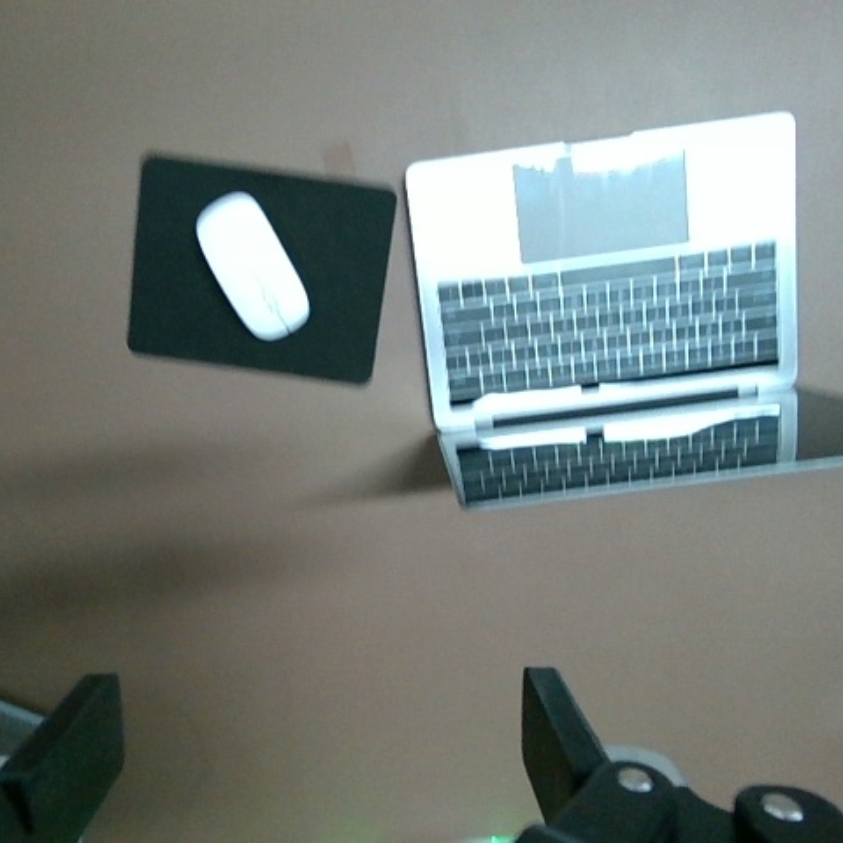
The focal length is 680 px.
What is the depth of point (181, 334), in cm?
56.4
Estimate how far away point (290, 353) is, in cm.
56.5
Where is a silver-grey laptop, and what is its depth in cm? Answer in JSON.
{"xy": [612, 276], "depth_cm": 54.3}
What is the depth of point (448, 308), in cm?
54.9
